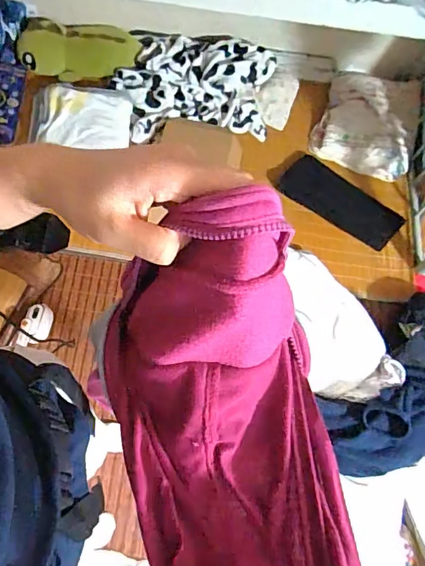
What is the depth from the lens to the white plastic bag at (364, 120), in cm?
166.8
